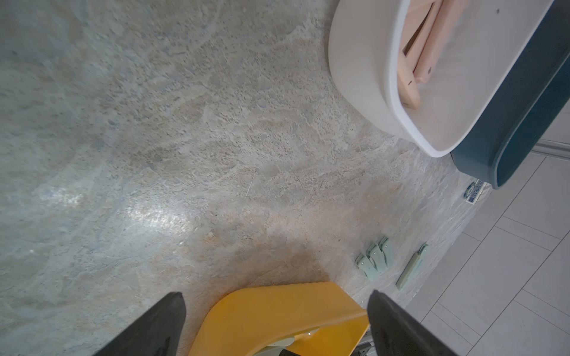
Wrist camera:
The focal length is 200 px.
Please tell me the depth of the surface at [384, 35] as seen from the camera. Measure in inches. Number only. 4.1
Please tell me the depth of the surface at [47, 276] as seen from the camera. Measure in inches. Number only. 4.8
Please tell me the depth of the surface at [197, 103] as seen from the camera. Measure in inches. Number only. 4.9
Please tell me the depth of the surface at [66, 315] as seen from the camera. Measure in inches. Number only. 5.3
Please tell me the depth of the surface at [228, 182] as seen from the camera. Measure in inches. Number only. 6.2
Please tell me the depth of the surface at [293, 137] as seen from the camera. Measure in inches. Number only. 6.7
